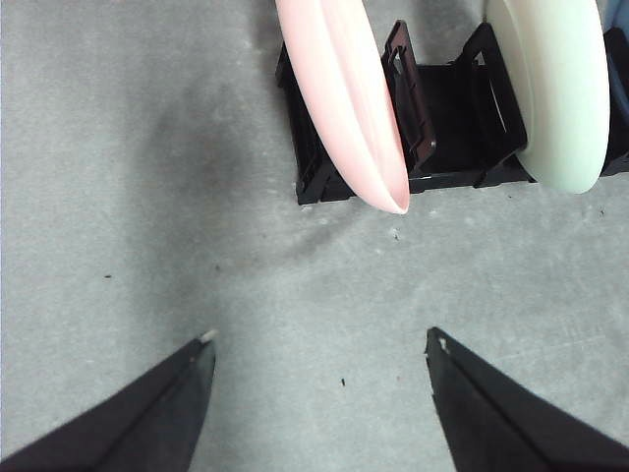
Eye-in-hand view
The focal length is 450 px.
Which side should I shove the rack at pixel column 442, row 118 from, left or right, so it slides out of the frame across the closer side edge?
left

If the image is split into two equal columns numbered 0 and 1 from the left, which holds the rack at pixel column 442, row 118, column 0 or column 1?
column 1

